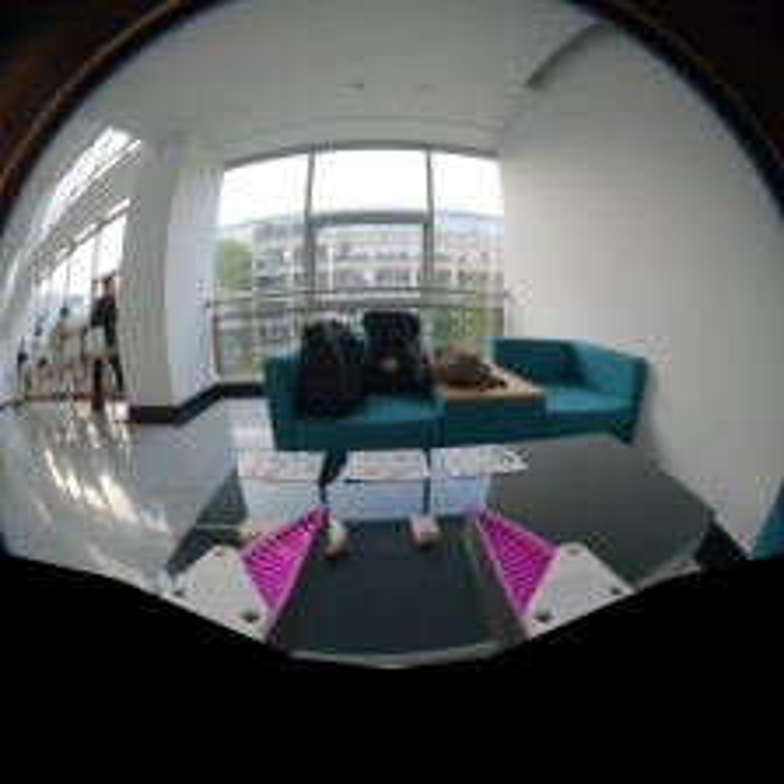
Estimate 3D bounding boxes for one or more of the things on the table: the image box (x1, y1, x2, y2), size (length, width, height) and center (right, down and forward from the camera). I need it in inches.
- pink object: [410, 514, 441, 546]; [1.8, 1.7, 1.1]; [2.3, 9.9, 20.1] in

